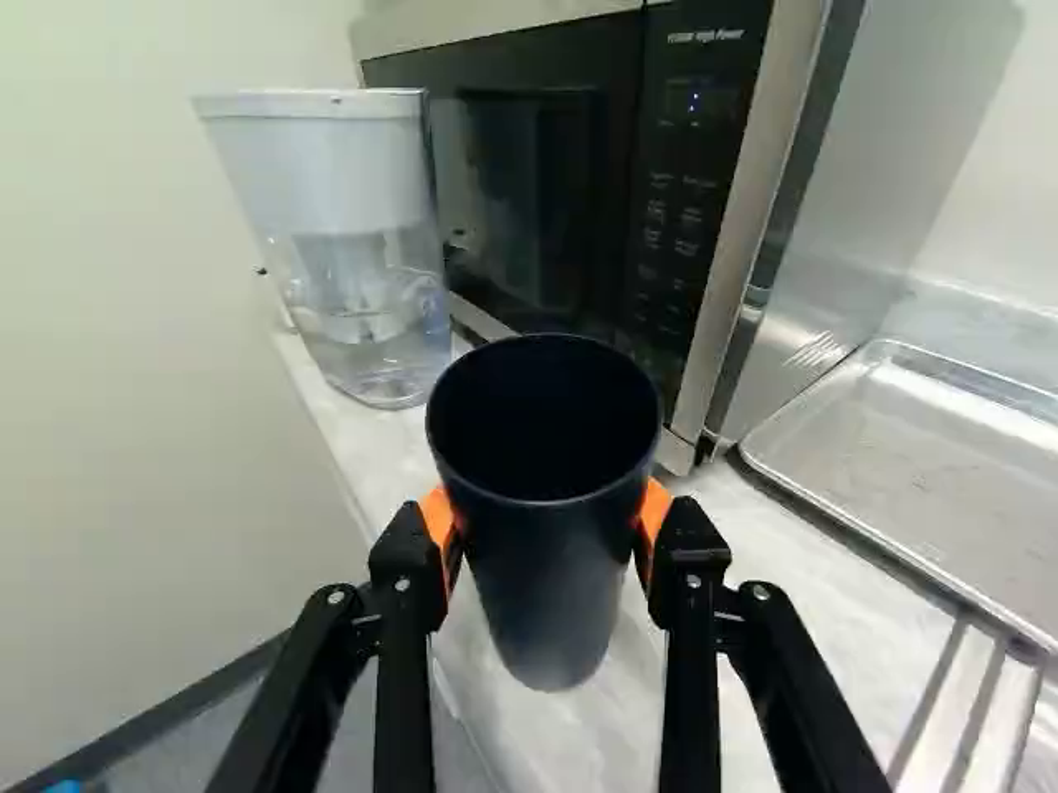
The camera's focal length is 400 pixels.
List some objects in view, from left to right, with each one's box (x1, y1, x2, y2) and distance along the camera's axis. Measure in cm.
1. black microwave: [350, 0, 870, 472], 22.6 cm
2. metal baking tray: [739, 339, 1058, 653], 34.3 cm

